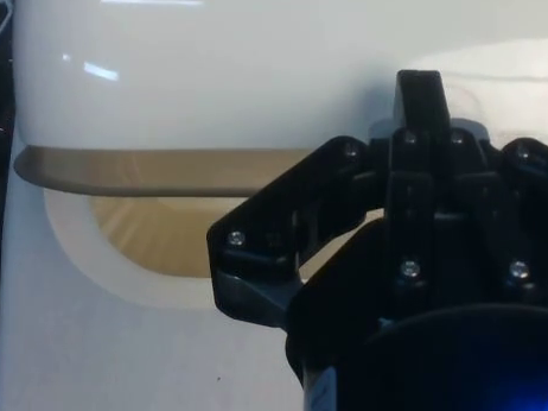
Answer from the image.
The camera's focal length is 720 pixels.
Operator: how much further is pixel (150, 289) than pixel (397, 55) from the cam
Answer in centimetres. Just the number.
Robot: 15.3
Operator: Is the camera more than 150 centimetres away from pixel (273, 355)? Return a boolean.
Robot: false
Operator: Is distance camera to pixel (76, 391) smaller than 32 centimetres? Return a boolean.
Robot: false
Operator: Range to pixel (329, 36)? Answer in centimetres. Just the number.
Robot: 27.2
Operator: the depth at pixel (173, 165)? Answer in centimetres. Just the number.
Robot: 27.6
